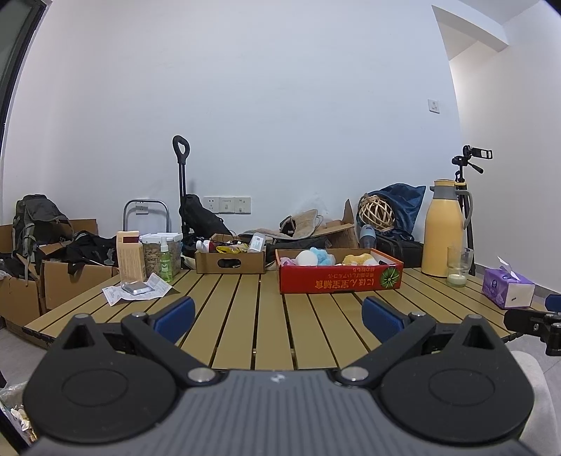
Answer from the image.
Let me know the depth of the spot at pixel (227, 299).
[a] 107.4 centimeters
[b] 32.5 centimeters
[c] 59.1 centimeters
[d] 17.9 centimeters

c

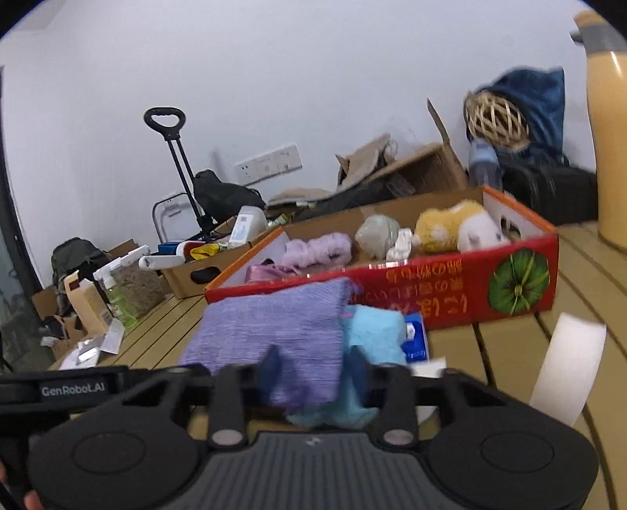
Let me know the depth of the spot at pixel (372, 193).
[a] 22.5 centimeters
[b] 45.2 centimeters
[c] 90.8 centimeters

b

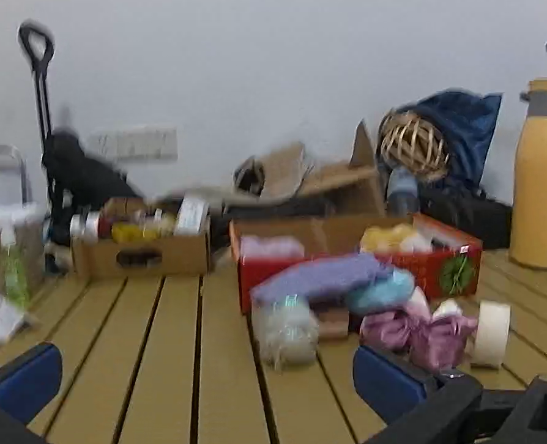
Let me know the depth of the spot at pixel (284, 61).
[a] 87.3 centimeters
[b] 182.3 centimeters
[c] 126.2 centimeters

c

